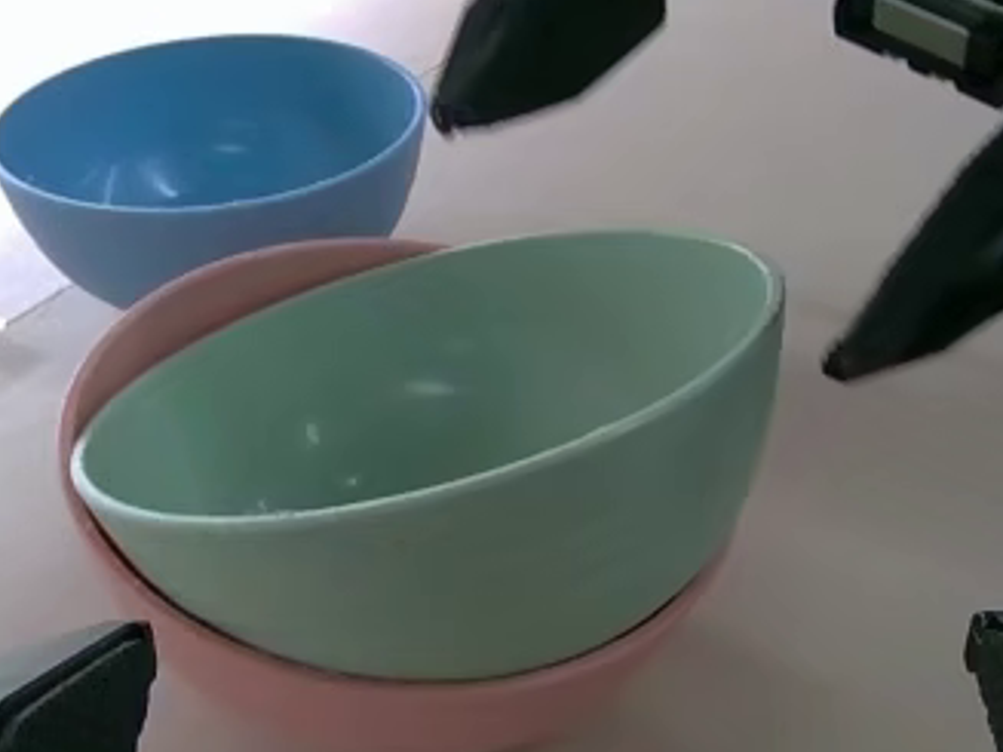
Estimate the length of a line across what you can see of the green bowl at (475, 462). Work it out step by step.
Actual span ≈ 10.4 cm
Edge pixels: (103, 525), (768, 414)
Apparent span = √((768 - 103)² + (525 - 414)²) = 674 px
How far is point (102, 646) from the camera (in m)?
0.094
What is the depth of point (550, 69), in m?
0.207
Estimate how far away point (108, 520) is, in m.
0.187
